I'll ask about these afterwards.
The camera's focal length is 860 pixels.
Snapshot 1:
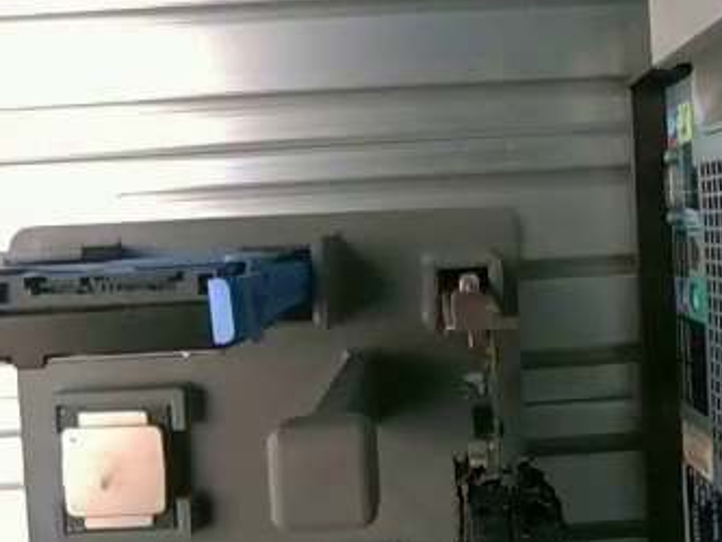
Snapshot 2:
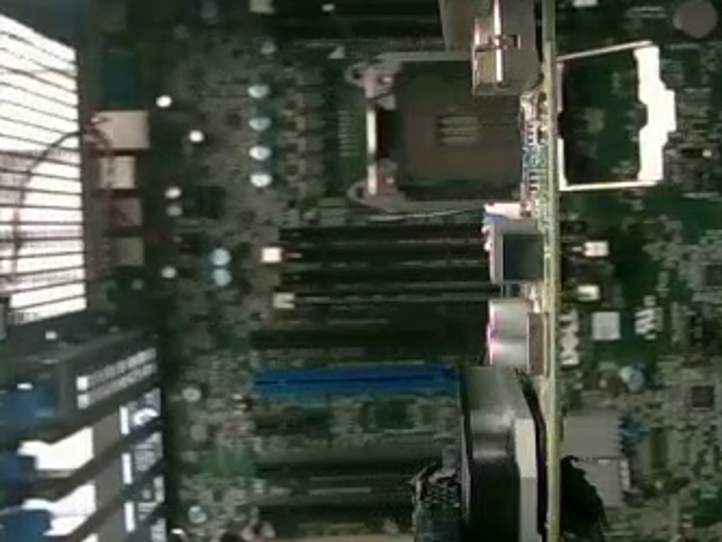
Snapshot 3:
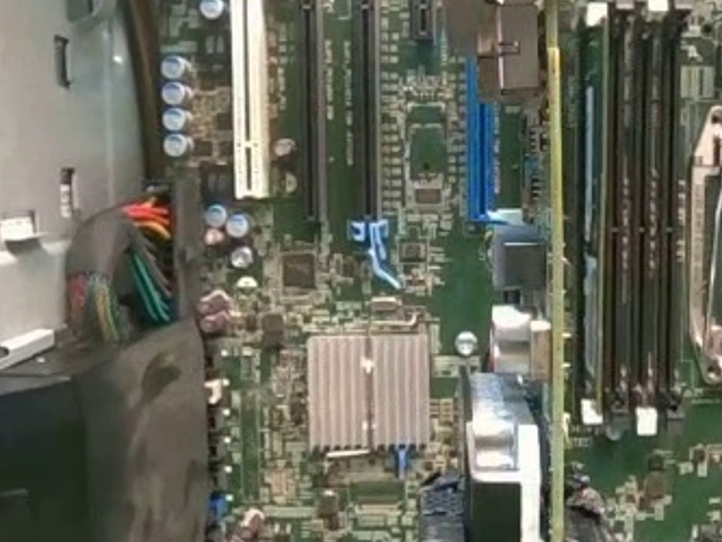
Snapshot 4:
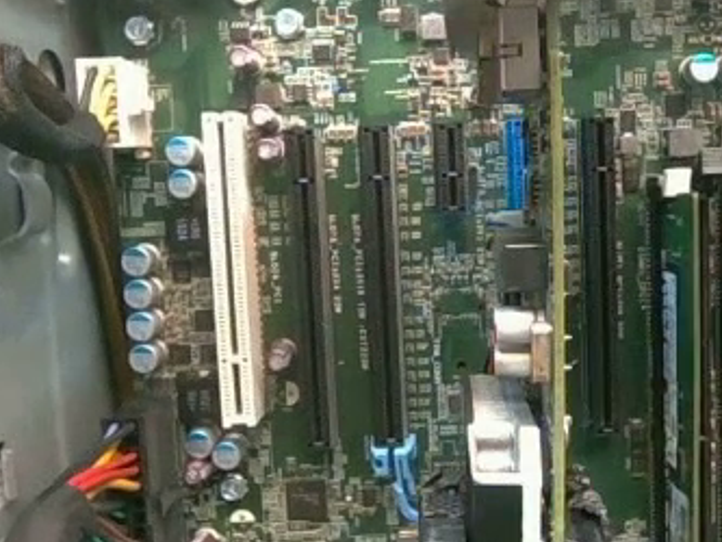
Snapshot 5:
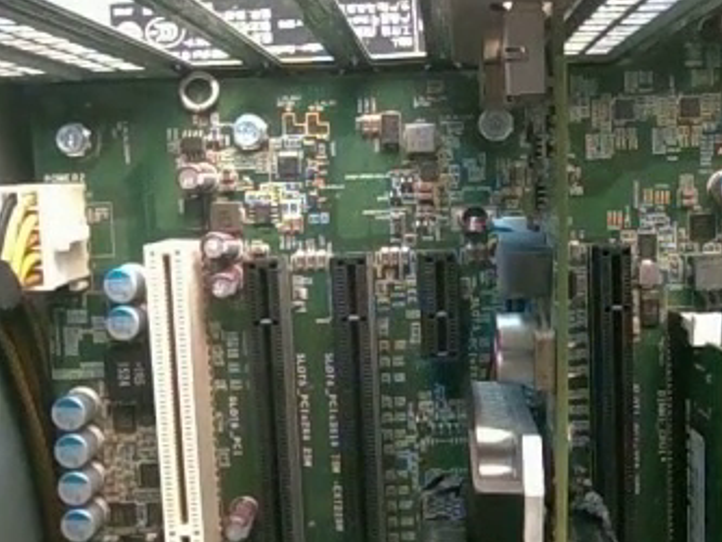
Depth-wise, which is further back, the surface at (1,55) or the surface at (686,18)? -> the surface at (1,55)
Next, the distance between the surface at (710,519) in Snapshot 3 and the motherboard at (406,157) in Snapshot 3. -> around 181mm
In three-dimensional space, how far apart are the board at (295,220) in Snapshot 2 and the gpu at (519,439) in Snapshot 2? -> around 289mm
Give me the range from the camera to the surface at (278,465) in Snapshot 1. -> around 239mm
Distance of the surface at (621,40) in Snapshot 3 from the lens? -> around 293mm
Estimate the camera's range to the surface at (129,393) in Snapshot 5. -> around 215mm
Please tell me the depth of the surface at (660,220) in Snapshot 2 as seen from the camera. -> around 394mm
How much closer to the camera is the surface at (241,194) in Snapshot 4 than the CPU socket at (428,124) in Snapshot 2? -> 163mm
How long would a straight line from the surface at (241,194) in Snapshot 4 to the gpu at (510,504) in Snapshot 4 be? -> around 137mm
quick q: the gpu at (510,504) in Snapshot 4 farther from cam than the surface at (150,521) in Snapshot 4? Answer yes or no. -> no
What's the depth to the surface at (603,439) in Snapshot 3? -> around 316mm
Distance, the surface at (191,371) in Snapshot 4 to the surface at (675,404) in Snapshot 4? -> around 136mm
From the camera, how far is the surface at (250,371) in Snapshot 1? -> around 379mm
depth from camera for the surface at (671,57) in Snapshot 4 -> around 231mm
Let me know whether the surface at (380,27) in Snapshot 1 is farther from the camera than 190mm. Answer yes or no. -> yes
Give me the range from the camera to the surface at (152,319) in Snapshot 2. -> around 418mm
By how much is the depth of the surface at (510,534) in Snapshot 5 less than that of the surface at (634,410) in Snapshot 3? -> 176mm
